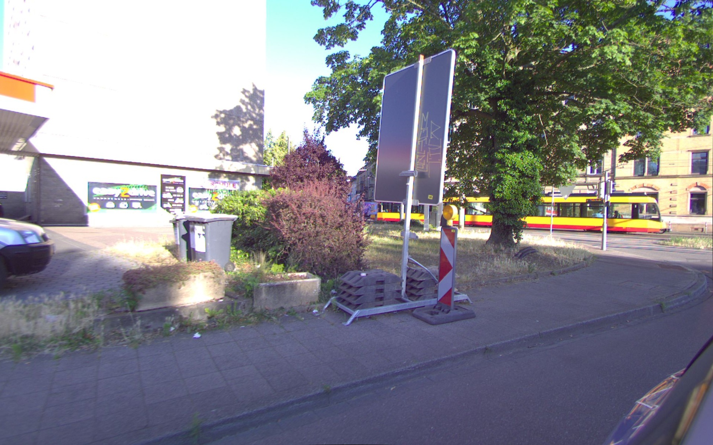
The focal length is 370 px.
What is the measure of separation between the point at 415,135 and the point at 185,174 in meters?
21.2

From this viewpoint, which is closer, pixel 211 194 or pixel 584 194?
pixel 211 194

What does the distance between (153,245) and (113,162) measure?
13.2 metres

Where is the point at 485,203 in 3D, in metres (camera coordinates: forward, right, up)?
(10.69, 3.87, 0.42)

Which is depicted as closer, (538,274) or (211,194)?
(538,274)

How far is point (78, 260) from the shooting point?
768 cm

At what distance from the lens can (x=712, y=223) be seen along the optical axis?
3130 centimetres

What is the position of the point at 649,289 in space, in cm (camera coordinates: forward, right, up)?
(726, 586, -134)

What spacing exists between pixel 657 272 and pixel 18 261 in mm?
13006

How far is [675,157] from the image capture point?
111ft

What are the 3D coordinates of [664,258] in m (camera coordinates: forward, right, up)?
(12.95, 10.98, -1.35)

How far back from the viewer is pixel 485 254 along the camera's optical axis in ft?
31.4

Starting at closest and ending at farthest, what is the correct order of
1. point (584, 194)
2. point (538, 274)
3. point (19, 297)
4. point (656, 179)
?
point (19, 297)
point (538, 274)
point (584, 194)
point (656, 179)

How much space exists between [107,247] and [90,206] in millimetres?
12573

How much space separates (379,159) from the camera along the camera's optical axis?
607 centimetres

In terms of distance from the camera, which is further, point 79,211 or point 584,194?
point 584,194

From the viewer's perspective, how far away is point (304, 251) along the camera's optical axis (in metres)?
6.07

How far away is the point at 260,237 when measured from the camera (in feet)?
26.8

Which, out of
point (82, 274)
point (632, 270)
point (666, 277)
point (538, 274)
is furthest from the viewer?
point (632, 270)

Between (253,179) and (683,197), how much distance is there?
38.0m

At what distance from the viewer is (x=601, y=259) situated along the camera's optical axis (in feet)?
37.5

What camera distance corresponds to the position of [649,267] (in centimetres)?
1029

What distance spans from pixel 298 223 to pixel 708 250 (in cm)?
1951
